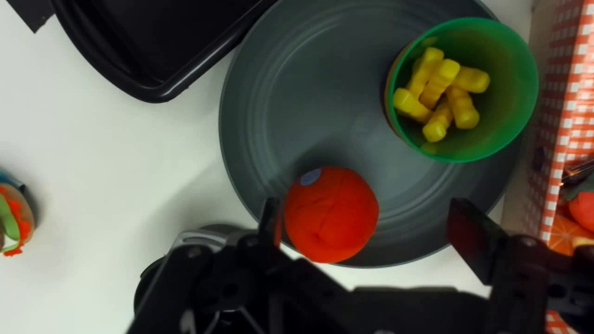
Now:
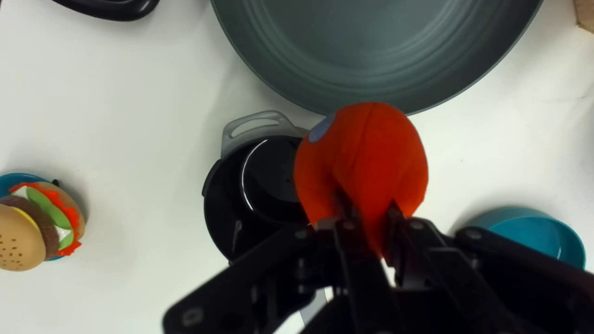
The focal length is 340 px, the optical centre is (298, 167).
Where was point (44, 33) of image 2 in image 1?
[66, 67]
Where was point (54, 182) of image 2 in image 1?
[22, 187]
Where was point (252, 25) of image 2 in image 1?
[245, 143]
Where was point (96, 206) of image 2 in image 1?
[50, 219]
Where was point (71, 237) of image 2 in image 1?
[16, 244]
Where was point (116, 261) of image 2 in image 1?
[49, 270]
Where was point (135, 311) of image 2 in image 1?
[47, 317]
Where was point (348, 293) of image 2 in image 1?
on the gripper
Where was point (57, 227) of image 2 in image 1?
[6, 236]
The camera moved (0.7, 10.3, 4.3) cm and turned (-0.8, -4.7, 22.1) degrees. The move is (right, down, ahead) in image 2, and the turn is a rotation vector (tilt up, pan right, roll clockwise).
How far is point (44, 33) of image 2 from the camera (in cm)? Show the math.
Match in image 1: (66, 67)
Lens distortion: small
With the camera's turn undone = (66, 67) rotated by (0.8, 4.7, -22.1) degrees = (84, 152)
Parallax in y = 152 - 33 = 119 px
Pixels from centre = 152 - 167 = -15 px
Depth = (focal length * move down - pixels from centre * move ahead) / parallax = (340 * 10.3 - (-15) * 4.3) / 119 = (3502 - (-64.5)) / 119 = 3566.5 / 119 = 30.0 cm
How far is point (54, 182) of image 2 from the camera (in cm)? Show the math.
Match in image 1: (22, 187)
Lens distortion: small
With the camera's turn undone = (22, 187) rotated by (0.8, 4.7, -22.1) degrees = (90, 272)
Parallax in y = 272 - 182 = 90 px
Pixels from centre = 272 - 167 = 105 px
Depth = (focal length * move down - pixels from centre * move ahead) / parallax = (340 * 10.3 - 105 * 4.3) / 90 = (3502 - 451.5) / 90 = 3050.5 / 90 = 33.9 cm
